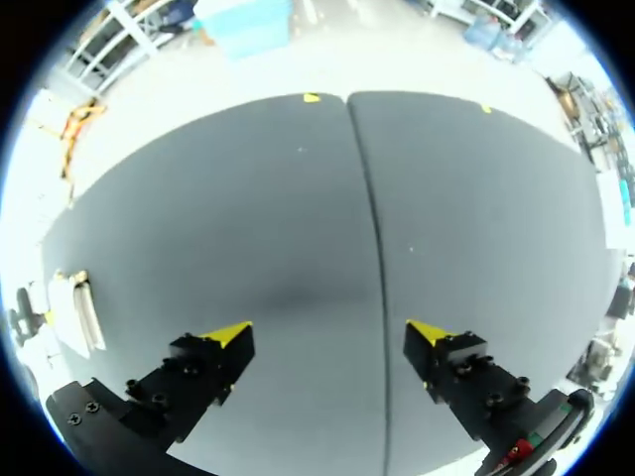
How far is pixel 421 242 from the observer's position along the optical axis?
0.197 metres

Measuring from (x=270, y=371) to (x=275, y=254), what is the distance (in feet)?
0.419

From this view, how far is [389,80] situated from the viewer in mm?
205

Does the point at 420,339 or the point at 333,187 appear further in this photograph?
the point at 333,187

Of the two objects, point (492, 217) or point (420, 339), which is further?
point (492, 217)

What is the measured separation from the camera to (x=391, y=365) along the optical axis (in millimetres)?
195

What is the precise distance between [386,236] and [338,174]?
7.6cm

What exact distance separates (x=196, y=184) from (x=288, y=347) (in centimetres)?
20.1

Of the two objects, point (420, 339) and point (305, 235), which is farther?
point (305, 235)

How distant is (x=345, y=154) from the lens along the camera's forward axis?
0.649ft

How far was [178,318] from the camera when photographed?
193mm

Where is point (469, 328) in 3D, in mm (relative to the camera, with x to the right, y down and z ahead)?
(173, 99, 196)

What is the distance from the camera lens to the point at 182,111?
0.659ft

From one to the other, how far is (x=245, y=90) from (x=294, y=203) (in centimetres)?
17.8

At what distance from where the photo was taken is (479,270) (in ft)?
0.648

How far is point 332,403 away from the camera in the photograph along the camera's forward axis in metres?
0.193

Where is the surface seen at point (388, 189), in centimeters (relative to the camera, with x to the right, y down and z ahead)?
(6.2, -5.6, 19.8)
